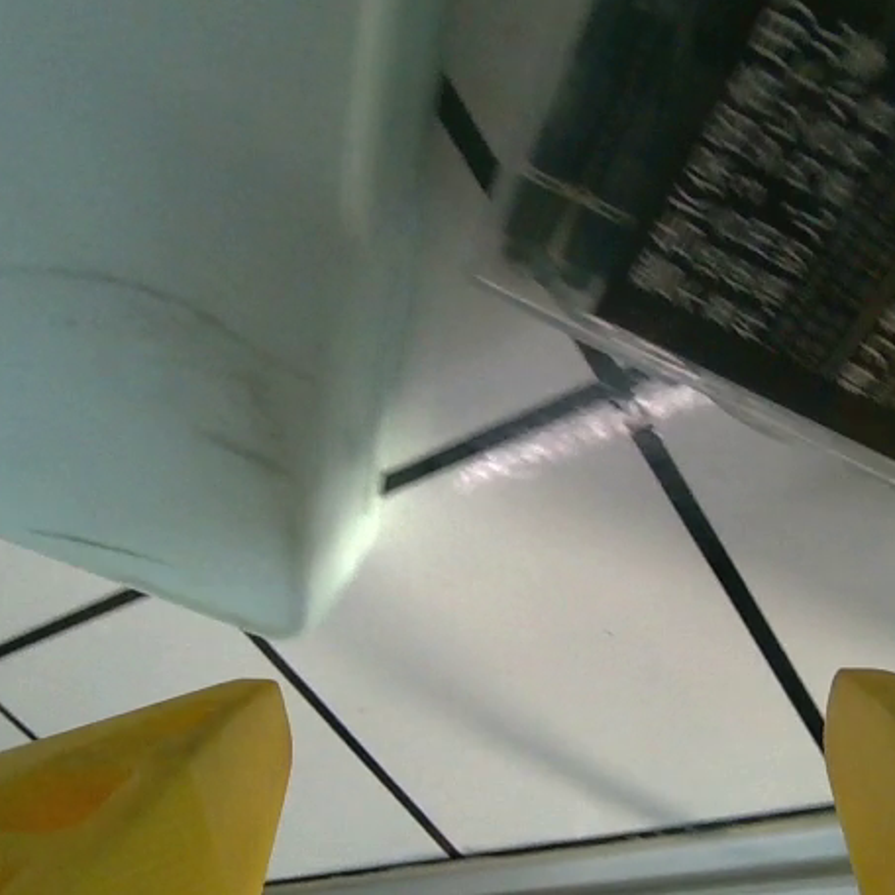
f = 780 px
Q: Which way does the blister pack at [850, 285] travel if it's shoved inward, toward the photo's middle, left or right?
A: left
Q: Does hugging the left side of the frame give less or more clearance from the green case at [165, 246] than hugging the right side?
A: less
